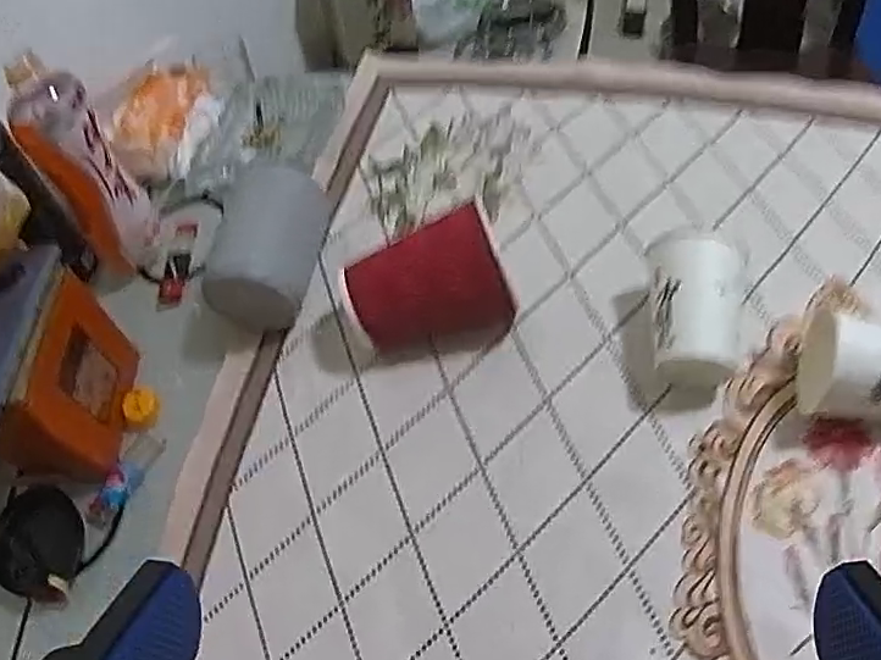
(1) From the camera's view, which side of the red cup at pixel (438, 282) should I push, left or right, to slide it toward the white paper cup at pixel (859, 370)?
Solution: left
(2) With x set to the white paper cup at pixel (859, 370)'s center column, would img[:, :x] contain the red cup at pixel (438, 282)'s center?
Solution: yes
